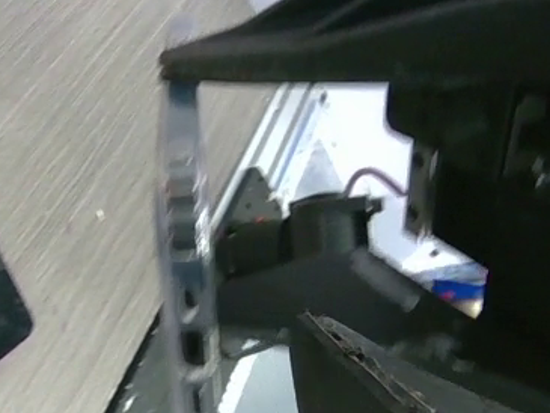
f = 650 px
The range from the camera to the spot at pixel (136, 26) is 0.557 m.
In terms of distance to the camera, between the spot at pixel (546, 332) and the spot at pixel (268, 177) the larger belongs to the spot at pixel (268, 177).
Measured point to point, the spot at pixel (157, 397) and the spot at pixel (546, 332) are 0.377 m apart.
